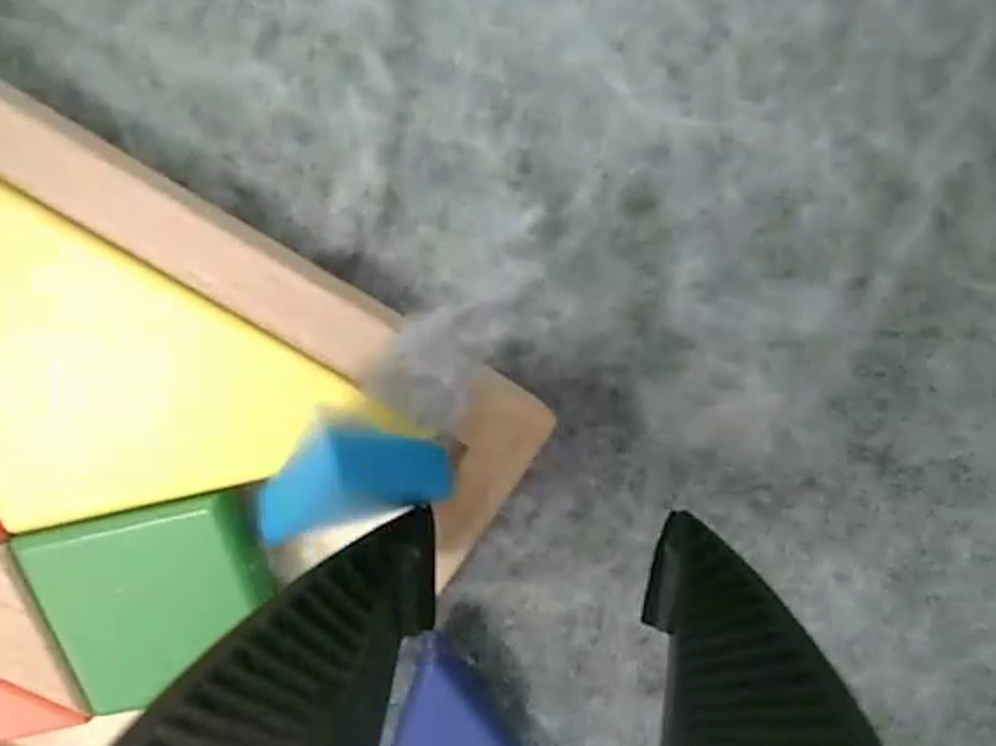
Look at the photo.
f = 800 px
> If each half of the frame held a separate inventory, which half's inventory, left or right, would contain the yellow triangle located at (101, 389)?
left
> Numbering the items starting from the image's right edge, which gets number 1, the yellow triangle located at (101, 389) or the blue triangle located at (354, 472)?
the blue triangle
